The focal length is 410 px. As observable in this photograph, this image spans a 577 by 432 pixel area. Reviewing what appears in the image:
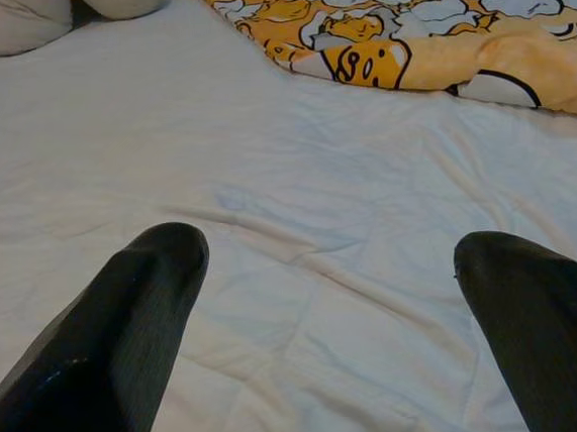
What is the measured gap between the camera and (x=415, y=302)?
299 mm

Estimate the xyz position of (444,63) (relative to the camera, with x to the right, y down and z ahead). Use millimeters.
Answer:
(185, -181, 473)

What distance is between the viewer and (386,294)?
0.306 m

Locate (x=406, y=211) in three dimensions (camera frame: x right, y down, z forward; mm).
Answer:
(106, -4, 364)

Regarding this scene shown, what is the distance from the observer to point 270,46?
0.658m

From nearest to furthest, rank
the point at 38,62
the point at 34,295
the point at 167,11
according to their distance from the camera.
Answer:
the point at 34,295 → the point at 38,62 → the point at 167,11

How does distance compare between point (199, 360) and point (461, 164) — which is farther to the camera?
point (461, 164)

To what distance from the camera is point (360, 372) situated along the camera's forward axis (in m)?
0.268

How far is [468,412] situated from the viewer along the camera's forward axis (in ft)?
0.832

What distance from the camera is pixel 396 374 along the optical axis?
0.265m

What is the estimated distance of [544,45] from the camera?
420 millimetres

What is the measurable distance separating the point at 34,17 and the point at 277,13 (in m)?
0.532

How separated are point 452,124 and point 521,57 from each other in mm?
104

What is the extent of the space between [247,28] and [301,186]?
465mm

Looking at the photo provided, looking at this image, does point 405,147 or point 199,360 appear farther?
point 405,147

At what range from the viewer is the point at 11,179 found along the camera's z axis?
0.500 meters

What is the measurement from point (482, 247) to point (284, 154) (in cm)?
37.2

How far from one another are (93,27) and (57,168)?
22.66 inches

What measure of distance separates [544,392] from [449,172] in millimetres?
349

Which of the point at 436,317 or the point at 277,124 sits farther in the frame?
the point at 277,124

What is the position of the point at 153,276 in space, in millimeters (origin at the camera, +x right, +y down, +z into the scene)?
(-24, 11, 72)

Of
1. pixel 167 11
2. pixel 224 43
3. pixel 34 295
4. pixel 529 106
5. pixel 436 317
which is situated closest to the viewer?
pixel 436 317

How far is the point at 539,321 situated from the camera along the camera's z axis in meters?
0.070
